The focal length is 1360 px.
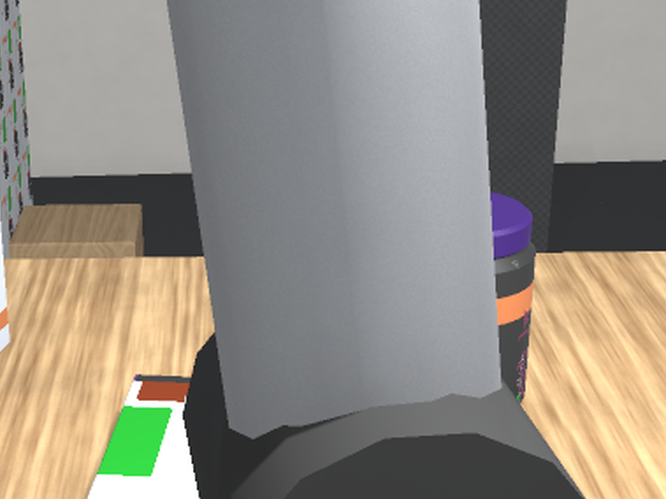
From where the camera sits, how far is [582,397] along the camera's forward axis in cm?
72.7

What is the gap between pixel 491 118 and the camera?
2.930 m

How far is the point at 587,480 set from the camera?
64.9 centimetres

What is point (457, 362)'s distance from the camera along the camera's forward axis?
0.913ft

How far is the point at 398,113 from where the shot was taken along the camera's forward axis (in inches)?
9.92
